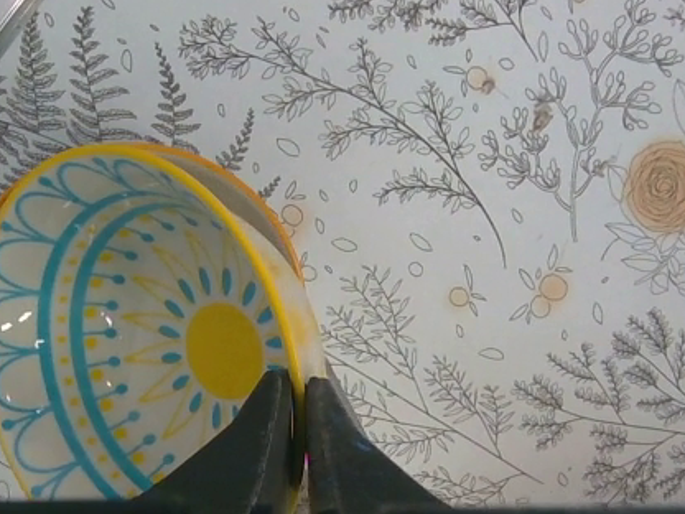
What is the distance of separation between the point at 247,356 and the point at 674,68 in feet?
0.734

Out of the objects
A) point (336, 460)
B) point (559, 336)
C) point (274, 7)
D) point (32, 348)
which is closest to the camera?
point (336, 460)

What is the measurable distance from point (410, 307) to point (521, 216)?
0.060 meters

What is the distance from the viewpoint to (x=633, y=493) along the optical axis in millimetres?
296

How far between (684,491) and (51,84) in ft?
1.072

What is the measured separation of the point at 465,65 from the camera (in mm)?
272

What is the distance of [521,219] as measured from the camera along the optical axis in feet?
0.917

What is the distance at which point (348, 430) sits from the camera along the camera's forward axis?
10.5cm

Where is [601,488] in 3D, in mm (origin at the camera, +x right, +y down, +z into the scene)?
(119, 106, 293)

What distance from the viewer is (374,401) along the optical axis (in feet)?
0.895

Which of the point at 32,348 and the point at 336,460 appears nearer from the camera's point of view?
the point at 336,460

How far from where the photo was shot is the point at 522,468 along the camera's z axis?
11.26 inches

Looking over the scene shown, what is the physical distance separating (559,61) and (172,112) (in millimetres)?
159

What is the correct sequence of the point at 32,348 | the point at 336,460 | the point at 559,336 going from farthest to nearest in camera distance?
1. the point at 559,336
2. the point at 32,348
3. the point at 336,460

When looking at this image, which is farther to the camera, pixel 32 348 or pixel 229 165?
pixel 229 165

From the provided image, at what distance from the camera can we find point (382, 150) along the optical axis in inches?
10.55

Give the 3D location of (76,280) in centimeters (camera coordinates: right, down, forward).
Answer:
(-8.0, 0.7, 19.0)

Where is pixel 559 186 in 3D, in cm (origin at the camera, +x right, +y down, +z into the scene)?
(9.1, -2.9, 28.1)

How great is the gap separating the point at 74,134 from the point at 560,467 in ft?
0.820

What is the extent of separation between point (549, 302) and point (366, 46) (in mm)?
131

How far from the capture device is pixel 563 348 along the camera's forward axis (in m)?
0.286

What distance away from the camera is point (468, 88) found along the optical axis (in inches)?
10.73
